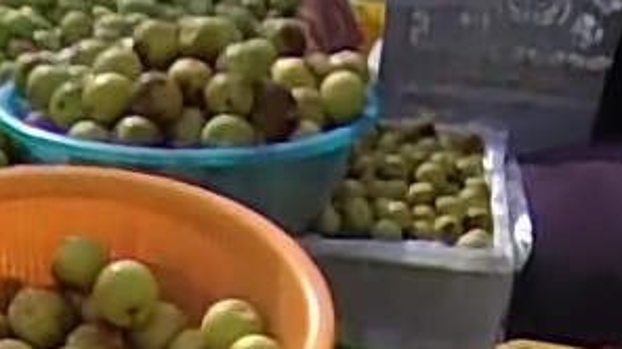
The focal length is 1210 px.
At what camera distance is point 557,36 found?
162.4 cm

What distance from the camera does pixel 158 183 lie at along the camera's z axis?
0.74m

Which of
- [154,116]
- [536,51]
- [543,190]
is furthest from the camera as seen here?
[536,51]

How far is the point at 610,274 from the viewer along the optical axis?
1.35 m

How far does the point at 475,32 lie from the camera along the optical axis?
163.1 centimetres

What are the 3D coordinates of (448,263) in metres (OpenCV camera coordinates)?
(0.142, 0.092, 1.256)

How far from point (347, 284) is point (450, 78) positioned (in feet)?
1.67

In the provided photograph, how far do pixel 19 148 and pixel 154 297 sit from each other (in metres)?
0.24

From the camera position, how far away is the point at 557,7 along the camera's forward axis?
62.08 inches

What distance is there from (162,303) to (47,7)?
72.5 centimetres

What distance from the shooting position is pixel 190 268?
73.4 cm

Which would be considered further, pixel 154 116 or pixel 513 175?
pixel 513 175

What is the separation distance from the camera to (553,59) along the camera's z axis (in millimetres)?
1645

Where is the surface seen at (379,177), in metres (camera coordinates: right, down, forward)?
(0.078, 0.004, 1.391)

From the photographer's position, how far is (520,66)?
166.2 cm

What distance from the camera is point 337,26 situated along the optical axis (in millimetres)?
2021

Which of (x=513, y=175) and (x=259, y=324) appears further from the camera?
(x=513, y=175)

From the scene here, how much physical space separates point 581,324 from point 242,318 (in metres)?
0.75

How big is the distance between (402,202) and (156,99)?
0.51 meters

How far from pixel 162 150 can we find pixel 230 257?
0.11 meters

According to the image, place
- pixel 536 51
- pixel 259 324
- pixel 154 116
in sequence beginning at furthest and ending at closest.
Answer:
pixel 536 51, pixel 154 116, pixel 259 324

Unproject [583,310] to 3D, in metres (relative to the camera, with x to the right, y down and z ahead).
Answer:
(0.298, 0.149, 1.335)

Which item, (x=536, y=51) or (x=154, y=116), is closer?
(x=154, y=116)
